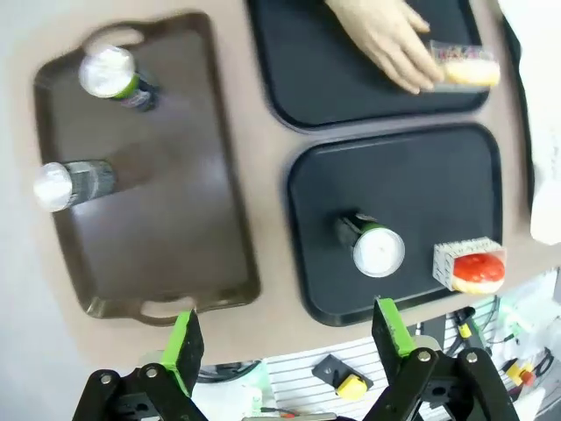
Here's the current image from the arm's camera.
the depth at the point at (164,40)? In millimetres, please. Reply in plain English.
From where the picture was taken, the point at (164,40) is about 360 millimetres away.
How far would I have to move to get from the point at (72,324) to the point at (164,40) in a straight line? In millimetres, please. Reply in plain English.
The 3D distance between the point at (72,324) and the point at (164,40) comes to 477 millimetres.
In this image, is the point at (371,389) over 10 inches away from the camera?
yes
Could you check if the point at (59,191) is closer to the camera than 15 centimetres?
no
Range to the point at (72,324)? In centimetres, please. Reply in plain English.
The point at (72,324) appears at a camera distance of 44.5 centimetres.
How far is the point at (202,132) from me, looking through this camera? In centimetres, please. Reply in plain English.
The point at (202,132) has a depth from the camera of 38.9 centimetres.
